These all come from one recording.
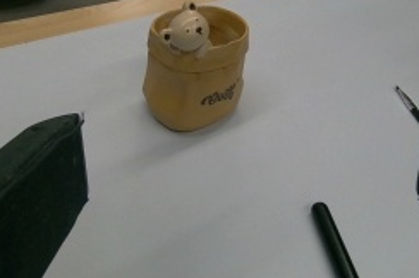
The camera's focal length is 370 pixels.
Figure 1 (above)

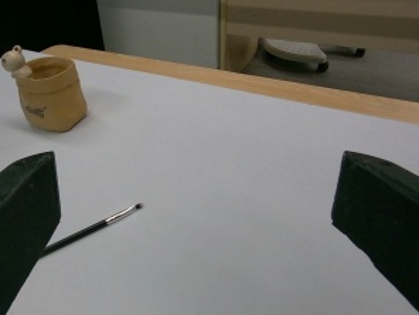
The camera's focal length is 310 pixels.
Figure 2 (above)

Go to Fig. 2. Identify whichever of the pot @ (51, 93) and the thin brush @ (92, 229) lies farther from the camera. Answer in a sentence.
The pot is the more distant one.
